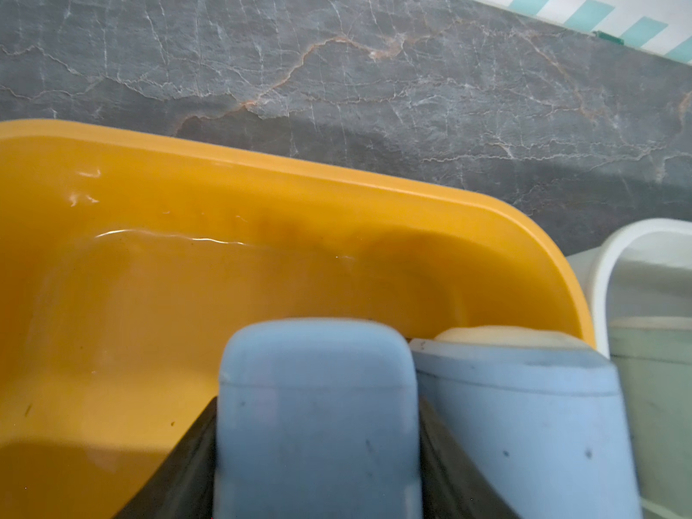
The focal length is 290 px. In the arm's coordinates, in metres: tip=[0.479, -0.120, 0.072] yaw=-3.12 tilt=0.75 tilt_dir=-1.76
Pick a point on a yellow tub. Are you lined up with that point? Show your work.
Yellow tub: pixel (29, 279)
Going straight down, the gripper lands at: (313, 415)
Offset right in the picture ≈ -0.121 m
Offset up in the picture ≈ 0.047 m
Picture right, in the arm's axes = (cos(yaw), sin(yaw)) = (cos(-3.12), sin(-3.12)) = (-1.000, -0.022)
Picture up, in the arm's axes = (-sin(yaw), cos(yaw)) = (0.022, -1.000)
Move = offset right × picture right + offset up × picture up = -0.121 × (-1.000, -0.022) + 0.047 × (0.022, -1.000) = (0.122, -0.044) m
Target = tip + move = (0.479, -0.120) + (0.122, -0.044) = (0.601, -0.164) m
Distance to move = √(0.122² + (-0.044)²) = 0.130 m
Lined up (within 0.02 m)? 0.130 ≥ 0.02, so no
